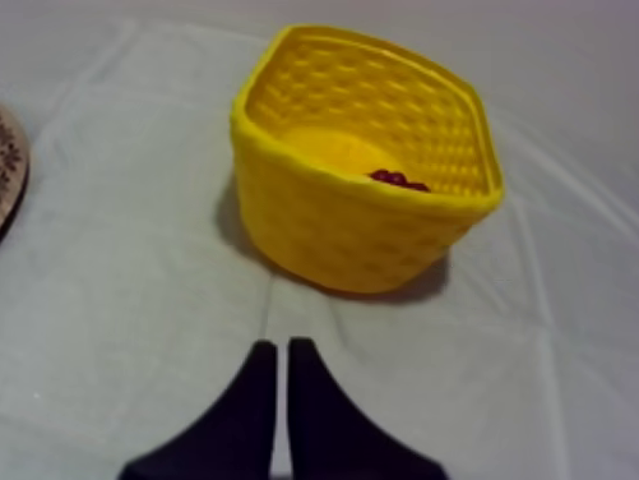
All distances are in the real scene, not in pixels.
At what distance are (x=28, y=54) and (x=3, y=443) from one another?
0.440 m

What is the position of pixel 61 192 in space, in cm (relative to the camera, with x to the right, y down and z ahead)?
(-19.6, -3.7, 34.0)

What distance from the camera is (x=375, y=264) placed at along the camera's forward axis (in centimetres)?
31.3

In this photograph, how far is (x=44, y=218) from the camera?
1.043 feet

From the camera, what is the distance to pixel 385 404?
29.3cm

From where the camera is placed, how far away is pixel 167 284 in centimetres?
31.2

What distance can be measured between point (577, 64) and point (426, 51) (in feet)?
0.714

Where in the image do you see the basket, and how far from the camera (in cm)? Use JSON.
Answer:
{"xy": [370, 217], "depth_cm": 27.6}

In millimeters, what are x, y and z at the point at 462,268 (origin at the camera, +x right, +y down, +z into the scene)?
(117, 23, 395)

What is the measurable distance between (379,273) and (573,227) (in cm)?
28.9

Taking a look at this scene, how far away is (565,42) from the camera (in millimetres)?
571

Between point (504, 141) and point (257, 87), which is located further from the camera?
point (504, 141)

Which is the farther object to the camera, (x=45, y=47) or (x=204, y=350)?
(x=45, y=47)

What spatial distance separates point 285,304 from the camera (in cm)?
32.6

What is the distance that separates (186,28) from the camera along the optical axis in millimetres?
569

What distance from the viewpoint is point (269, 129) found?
16.23 inches

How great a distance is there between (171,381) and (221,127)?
0.255 metres
